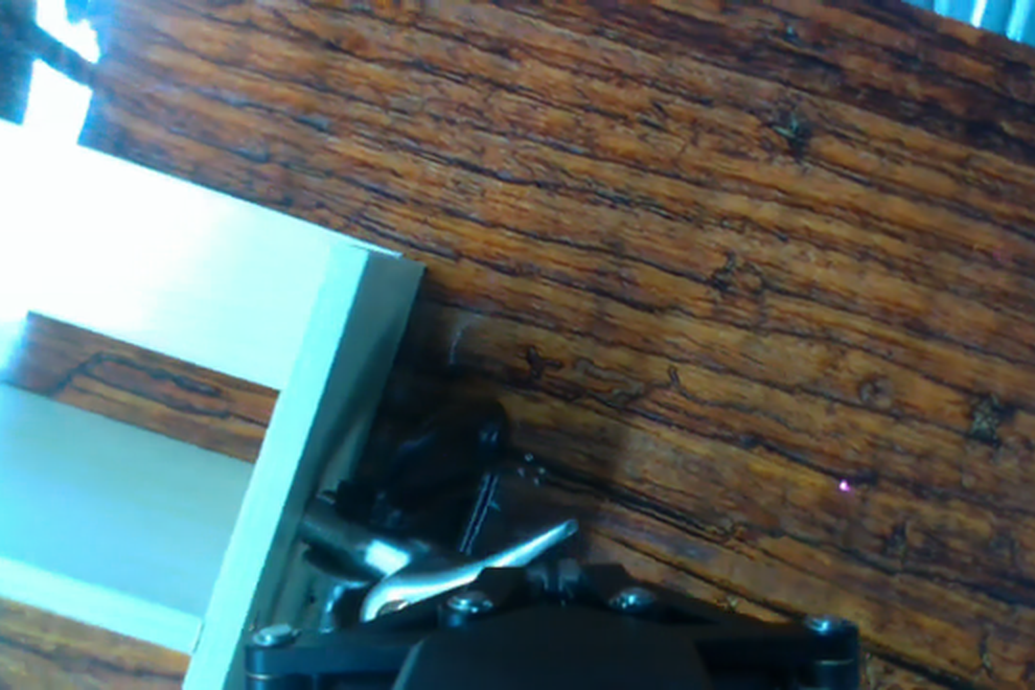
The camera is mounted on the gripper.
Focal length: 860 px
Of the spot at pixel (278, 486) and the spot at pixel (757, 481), the spot at pixel (278, 486) is higher.
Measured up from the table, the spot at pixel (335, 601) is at 12.9cm.
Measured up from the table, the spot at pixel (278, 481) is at 17.1cm.
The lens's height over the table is 43.1cm.
